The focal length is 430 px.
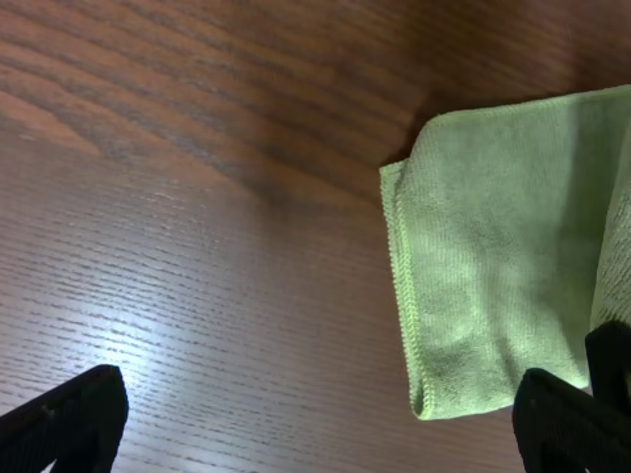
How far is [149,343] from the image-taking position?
0.20m

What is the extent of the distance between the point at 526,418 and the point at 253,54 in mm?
176

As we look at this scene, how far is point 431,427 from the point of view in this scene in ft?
0.77

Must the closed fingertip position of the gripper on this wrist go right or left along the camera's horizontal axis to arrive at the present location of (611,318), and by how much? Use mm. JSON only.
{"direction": "right", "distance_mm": 111}

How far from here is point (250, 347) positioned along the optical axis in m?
0.21

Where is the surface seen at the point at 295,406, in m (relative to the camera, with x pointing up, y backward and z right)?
(-0.088, -0.220, -0.011)

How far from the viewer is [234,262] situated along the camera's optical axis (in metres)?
0.21

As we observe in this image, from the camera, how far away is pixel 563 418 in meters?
0.08

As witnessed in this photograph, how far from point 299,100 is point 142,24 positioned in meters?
0.08

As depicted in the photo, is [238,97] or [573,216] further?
[573,216]

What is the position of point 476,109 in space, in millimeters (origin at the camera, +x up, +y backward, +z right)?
(63, -212, 80)

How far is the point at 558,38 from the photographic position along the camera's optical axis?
21.4 cm

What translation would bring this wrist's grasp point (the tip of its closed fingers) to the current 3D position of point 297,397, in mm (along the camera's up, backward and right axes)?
(-49, -125, -8)

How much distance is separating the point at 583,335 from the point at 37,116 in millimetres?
286

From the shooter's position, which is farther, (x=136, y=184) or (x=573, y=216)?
(x=573, y=216)

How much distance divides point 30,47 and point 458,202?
0.670 ft

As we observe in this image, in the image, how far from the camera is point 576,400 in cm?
7.6

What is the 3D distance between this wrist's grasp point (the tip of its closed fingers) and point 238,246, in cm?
11.9

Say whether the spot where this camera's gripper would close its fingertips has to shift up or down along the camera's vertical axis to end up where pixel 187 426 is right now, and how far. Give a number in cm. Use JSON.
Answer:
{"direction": "down", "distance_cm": 6.2}

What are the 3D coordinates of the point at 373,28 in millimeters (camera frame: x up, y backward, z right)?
(98, -200, 27)

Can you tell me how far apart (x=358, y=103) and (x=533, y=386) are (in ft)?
0.50

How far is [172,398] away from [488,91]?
0.22 meters

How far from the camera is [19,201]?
0.19 m

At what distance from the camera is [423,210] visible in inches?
8.10

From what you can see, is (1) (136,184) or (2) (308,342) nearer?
(1) (136,184)
